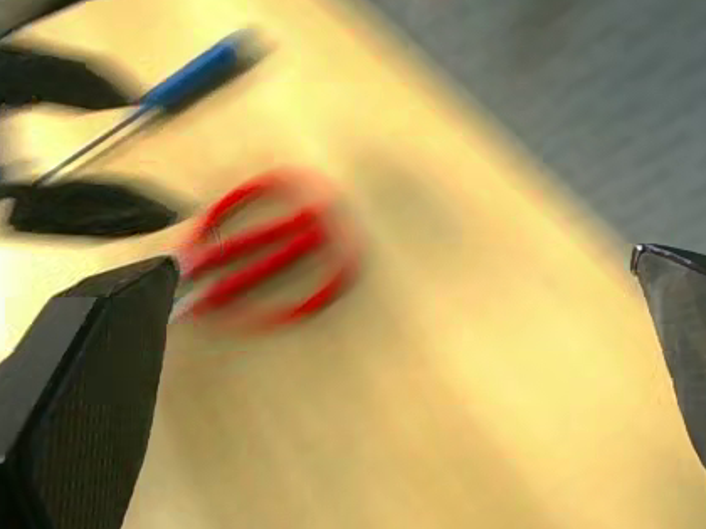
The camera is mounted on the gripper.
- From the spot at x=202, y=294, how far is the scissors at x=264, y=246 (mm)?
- ~41 mm
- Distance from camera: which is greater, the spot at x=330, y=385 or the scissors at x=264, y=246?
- The scissors at x=264, y=246
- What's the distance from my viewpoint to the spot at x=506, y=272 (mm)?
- ~324 mm
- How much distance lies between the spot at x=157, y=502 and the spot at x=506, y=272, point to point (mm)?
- ~188 mm
